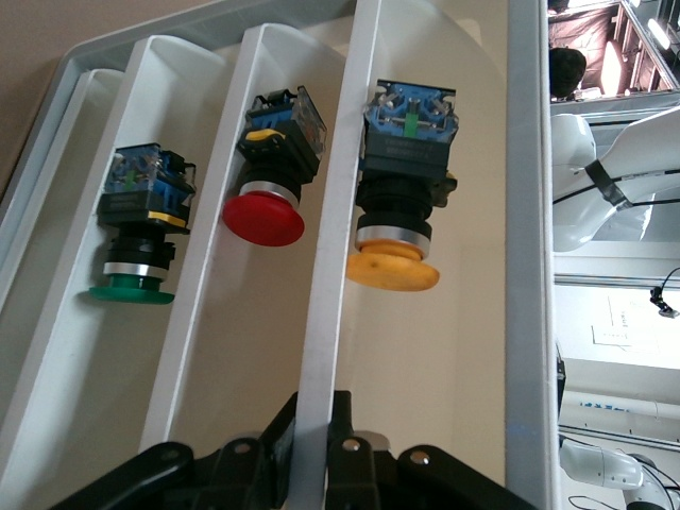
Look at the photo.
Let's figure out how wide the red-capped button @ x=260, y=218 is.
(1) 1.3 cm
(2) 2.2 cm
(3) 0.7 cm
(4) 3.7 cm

(4)

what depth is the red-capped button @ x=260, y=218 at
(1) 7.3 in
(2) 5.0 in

(1)

